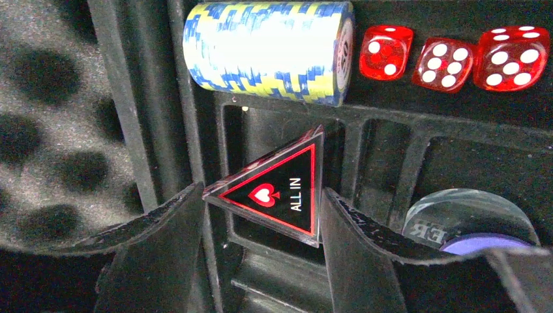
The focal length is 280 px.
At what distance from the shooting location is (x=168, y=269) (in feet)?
0.299

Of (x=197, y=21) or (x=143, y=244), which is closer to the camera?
(x=143, y=244)

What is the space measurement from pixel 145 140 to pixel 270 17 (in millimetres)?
82

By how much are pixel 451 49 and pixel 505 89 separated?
23 millimetres

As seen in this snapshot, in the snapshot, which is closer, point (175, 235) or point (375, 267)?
point (375, 267)

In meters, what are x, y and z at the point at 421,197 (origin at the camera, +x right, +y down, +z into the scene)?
(0.074, 0.020, 0.143)

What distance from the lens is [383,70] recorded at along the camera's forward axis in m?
0.111

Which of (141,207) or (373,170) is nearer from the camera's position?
(373,170)

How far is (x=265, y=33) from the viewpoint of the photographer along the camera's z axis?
4.16 inches

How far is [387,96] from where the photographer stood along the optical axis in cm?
12.2

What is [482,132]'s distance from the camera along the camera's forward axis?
0.348ft

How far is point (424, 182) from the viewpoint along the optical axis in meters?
0.139

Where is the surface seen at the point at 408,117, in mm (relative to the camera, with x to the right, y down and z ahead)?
(55, -17, 115)

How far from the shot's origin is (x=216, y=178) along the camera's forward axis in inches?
6.74

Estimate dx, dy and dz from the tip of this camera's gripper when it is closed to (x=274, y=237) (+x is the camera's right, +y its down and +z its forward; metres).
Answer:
(0.005, 0.037, 0.043)

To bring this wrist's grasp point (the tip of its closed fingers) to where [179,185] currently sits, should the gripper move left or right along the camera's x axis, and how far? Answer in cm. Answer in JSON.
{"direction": "left", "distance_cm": 4.8}

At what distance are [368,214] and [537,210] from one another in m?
0.074

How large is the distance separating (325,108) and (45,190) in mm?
145

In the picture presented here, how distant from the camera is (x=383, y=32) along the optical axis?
0.107 meters

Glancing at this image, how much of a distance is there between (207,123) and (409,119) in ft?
0.326

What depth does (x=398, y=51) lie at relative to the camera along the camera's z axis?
0.106 meters

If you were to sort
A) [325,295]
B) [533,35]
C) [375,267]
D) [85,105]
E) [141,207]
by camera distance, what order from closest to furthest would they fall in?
[375,267], [533,35], [85,105], [141,207], [325,295]

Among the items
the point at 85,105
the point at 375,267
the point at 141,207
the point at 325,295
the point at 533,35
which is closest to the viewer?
the point at 375,267

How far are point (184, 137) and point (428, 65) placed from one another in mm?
118

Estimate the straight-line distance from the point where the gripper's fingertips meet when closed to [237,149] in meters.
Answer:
0.038

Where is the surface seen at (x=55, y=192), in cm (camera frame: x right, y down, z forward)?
(-11.4, 1.7, 14.4)

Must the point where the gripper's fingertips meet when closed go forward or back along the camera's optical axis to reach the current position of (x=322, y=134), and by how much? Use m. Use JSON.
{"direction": "back", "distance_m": 0.020}
